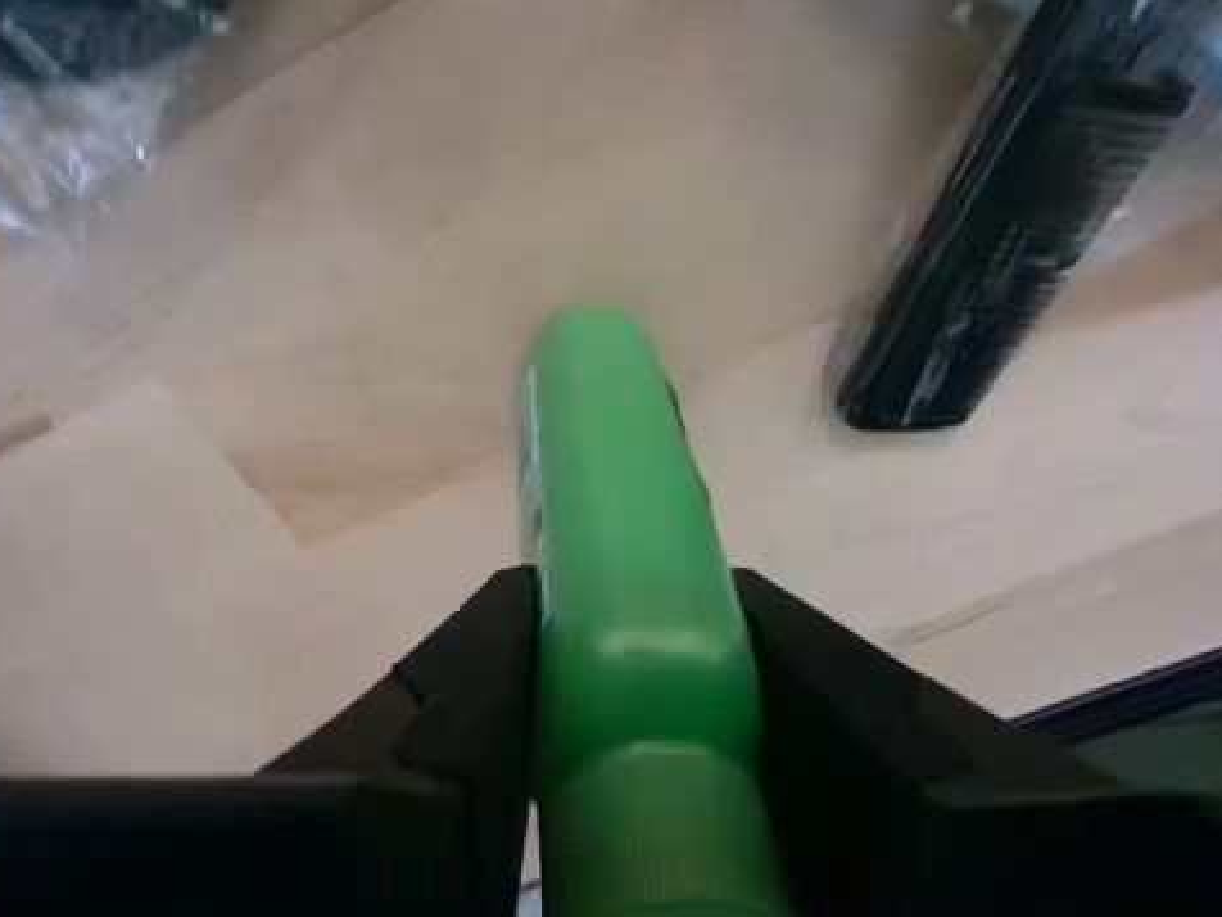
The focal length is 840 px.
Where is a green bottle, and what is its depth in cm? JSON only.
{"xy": [658, 851], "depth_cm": 6.8}
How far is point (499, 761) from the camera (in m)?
0.068
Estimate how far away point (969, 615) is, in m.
0.202
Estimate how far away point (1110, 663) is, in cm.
21.8
